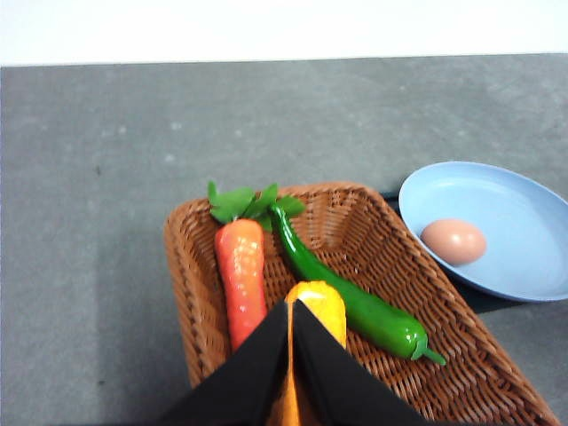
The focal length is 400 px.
What's the camera depth reading for the egg? Answer: 382 millimetres
Any idea how wide the egg is? Answer: 52 millimetres
From where this photo was taken, how far away is the basket? Answer: 390 millimetres
Guess how far the plate is from the lens. Answer: 479 millimetres
